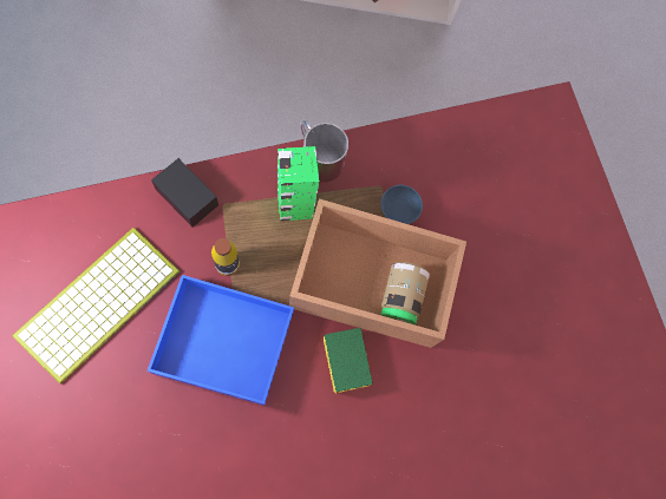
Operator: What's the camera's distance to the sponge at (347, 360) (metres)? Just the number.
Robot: 1.40
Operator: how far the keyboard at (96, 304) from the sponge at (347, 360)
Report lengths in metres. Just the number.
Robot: 0.50
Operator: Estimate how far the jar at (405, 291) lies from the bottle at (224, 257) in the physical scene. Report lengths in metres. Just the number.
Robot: 0.35
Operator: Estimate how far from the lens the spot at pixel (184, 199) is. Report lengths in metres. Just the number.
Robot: 1.44
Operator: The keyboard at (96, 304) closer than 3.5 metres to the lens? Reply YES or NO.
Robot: YES
